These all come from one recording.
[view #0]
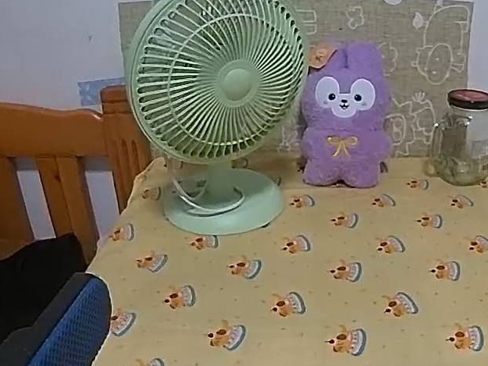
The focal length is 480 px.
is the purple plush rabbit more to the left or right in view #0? Right.
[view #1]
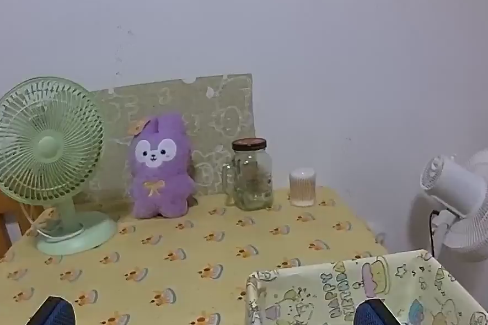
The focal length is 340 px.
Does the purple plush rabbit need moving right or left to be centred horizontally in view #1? Right.
